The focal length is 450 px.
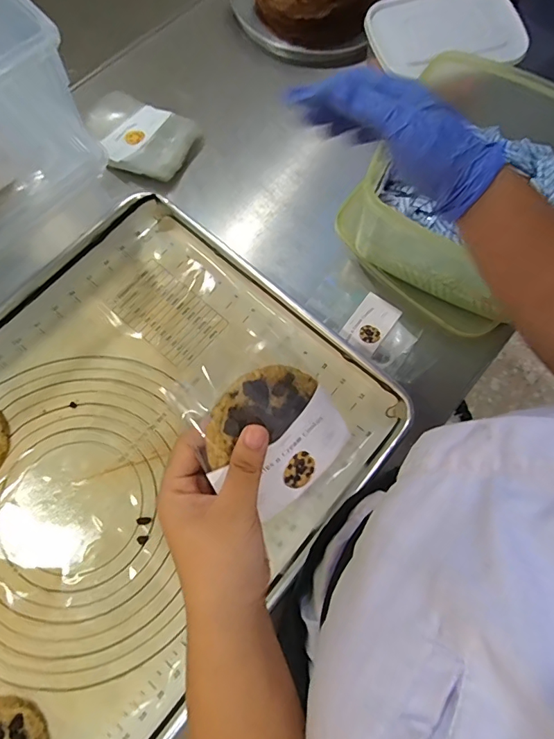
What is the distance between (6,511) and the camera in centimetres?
43.6

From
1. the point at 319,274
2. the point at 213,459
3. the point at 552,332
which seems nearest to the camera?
the point at 213,459

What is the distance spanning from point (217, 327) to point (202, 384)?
0.067 m

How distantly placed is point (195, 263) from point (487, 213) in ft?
1.033

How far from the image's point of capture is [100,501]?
1.463 ft

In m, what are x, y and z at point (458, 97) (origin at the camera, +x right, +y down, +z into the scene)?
(0.239, -0.359, 0.594)

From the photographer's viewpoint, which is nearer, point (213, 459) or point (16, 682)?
point (213, 459)

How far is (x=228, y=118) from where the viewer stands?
626 mm

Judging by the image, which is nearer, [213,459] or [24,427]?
[213,459]

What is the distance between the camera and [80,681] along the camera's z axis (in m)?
0.398

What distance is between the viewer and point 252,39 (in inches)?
26.05

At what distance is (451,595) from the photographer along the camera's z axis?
0.614 ft

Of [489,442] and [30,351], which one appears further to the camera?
[30,351]

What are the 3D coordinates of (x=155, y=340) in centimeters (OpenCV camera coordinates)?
(-13.2, -3.1, 49.2)

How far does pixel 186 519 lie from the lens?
24.4cm

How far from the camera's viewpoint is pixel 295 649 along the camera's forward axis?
1.149 feet

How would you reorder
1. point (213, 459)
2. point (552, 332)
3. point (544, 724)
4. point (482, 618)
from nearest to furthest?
point (544, 724) → point (482, 618) → point (213, 459) → point (552, 332)

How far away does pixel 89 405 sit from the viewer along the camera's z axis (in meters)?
0.474

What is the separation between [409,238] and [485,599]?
37.5 centimetres

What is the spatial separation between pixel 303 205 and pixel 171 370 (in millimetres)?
289

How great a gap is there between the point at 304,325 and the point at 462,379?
0.648 ft

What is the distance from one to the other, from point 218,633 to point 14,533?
292mm

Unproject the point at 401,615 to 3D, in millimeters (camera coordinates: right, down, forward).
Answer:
(56, 111, 205)
